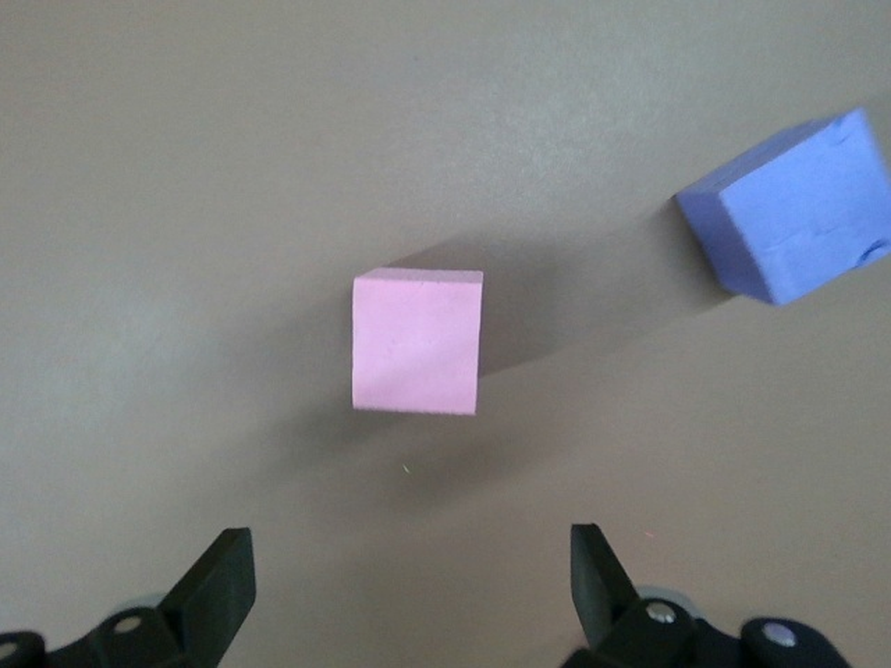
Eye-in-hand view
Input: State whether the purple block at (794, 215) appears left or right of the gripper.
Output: Easy: right.
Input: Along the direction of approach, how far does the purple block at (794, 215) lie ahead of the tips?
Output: Approx. 7.1 cm.
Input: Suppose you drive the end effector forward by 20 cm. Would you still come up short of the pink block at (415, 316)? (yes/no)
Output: No
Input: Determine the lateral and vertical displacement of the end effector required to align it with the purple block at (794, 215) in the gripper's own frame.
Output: It's 15.7 cm right and 10.3 cm up in the gripper's frame.
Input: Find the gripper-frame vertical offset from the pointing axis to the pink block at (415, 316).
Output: The up/down move of the end effector in its own frame that lines it up with the pink block at (415, 316) is 5.9 cm up.
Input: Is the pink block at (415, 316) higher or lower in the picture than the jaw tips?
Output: In the picture, the pink block at (415, 316) appears higher than the jaw tips.
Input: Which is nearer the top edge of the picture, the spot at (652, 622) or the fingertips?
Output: The fingertips are closer to the top edge than the spot at (652, 622).
